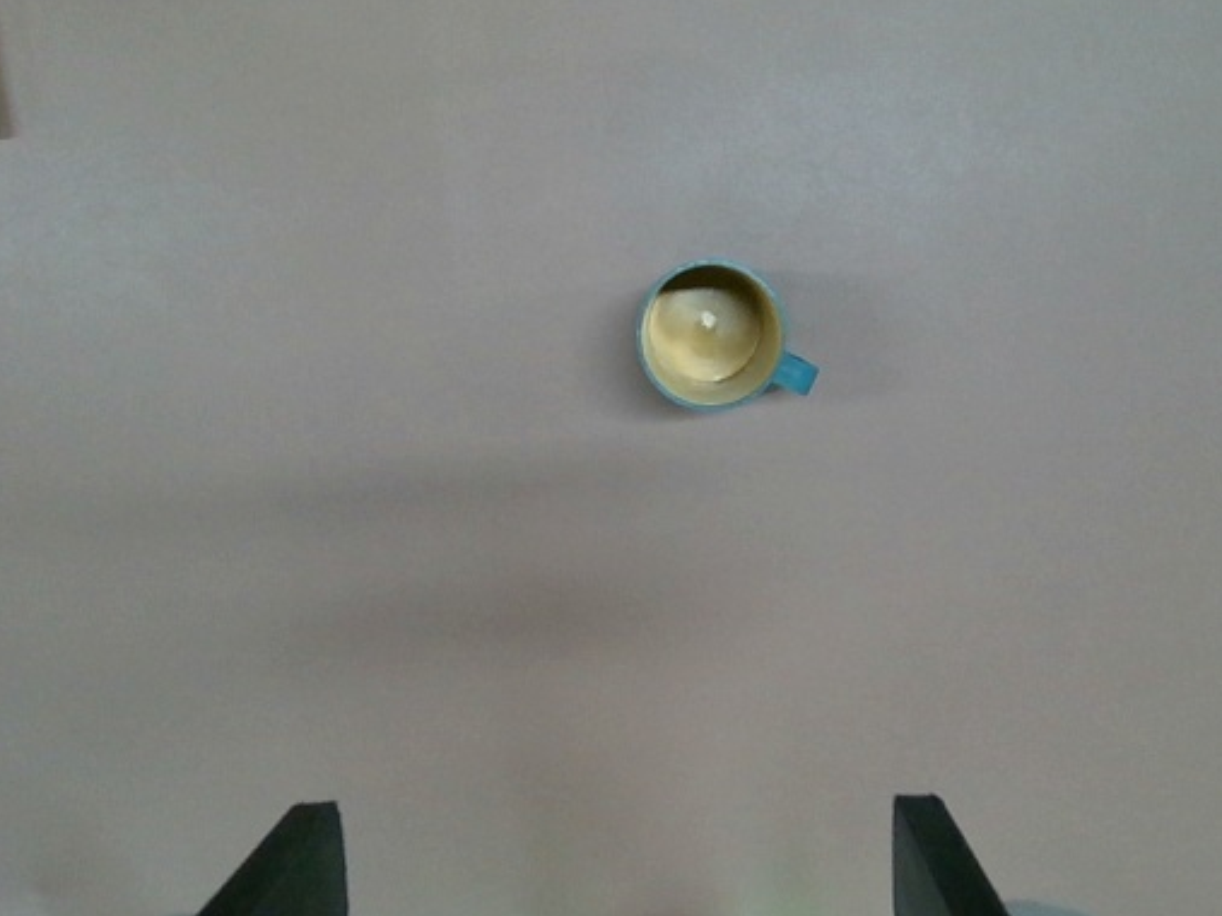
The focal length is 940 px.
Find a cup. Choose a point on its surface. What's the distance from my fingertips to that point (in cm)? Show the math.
Where the fingertips would meet: pixel (619, 816), depth ≈ 16.4 cm
Cup: pixel (709, 321), depth ≈ 60.0 cm
Forward = object depth − fingertip depth = 60.0 − 16.4 = 43.6 cm
Right of the fingertips ≈ 2.9 cm
Down from the fingertips ≈ -15.9 cm
Total distance = √(forward² + right² + down²) = √(43.6² + 2.9² + (-15.9)²) = 46.5 cm
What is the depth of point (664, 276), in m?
0.547
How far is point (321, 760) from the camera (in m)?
0.669
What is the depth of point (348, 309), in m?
0.601
